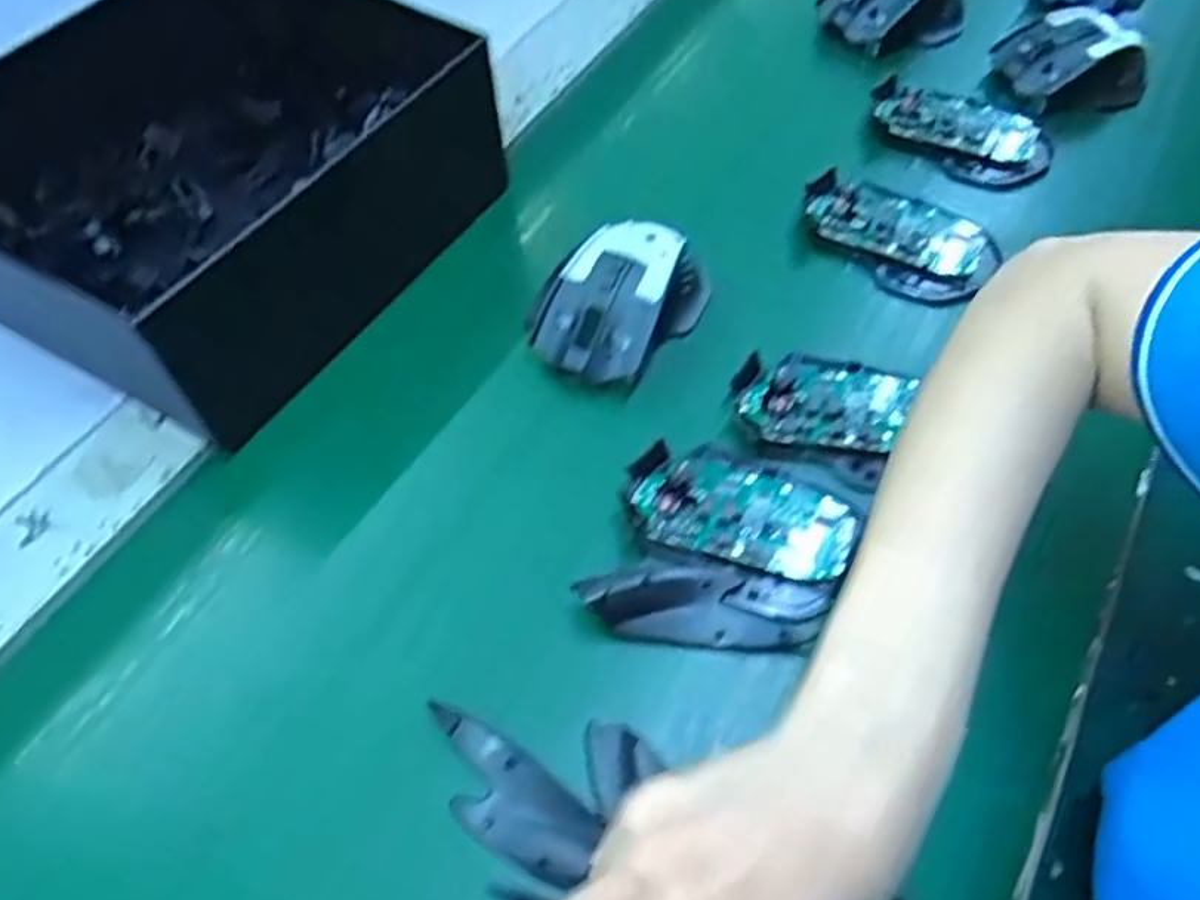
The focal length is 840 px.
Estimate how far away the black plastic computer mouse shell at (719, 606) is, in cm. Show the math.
Edges: (572, 588), (828, 615)
Real size ≈ 11.0 cm
Size in pixels = √((828 − 572)² + (615 − 588)²) = 257 px
Distance from the camera = focal length × real size / size in pixels = 840 × 11.0 / 257 = 36.0 cm
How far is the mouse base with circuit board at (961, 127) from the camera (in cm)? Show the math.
Edges: (871, 101), (1049, 168)
Real size ≈ 11.9 cm
Size in pixels = √((1049 − 871)² + (168 − 101)²) = 190 px
Distance from the camera = focal length × real size / size in pixels = 840 × 11.9 / 190 = 52.6 cm
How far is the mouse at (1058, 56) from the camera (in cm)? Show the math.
Edges: (989, 61), (1147, 61)
Real size ≈ 10.3 cm
Size in pixels = 1147 − 989 = 158 px
Distance from the camera = focal length × real size / size in pixels = 840 × 10.3 / 158 = 54.8 cm
